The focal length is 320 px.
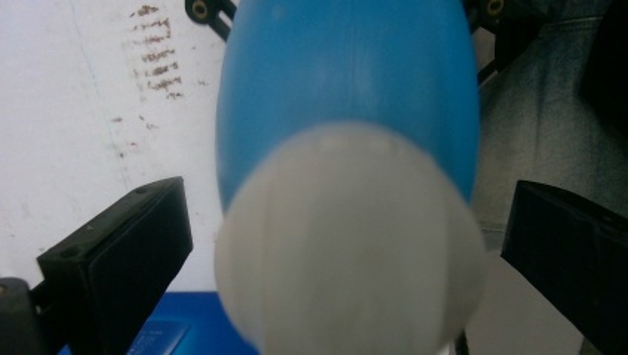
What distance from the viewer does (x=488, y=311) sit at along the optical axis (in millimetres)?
1053

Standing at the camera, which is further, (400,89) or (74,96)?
(74,96)

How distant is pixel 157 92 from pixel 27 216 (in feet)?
0.645

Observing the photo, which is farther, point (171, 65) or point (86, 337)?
point (171, 65)

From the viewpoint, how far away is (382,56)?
8.7 cm

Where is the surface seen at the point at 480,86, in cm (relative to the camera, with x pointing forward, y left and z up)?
(40.6, -21.4, 11.5)

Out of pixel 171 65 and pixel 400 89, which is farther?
pixel 171 65

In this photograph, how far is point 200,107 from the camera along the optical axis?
267mm

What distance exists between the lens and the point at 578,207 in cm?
7.1

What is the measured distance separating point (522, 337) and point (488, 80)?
106.3 centimetres

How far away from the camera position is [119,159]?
288 millimetres

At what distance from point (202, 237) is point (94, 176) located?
0.374 feet

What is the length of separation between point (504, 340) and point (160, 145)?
4.161ft

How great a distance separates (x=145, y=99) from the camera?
269 mm

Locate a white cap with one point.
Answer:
(348,244)

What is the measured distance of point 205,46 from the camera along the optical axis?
0.826 ft

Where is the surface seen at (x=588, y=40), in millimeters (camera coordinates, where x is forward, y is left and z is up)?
(319, -277, 137)

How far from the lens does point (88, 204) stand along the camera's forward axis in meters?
0.306
